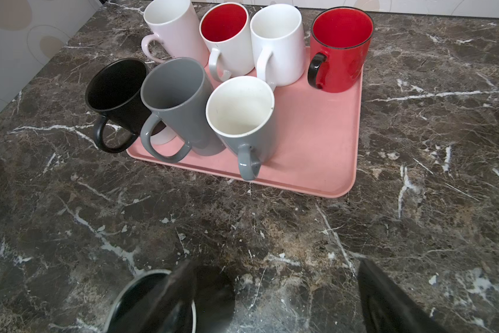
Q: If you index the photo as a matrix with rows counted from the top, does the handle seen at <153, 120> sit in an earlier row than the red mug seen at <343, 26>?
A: no
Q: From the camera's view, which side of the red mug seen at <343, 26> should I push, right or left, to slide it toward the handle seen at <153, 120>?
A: right
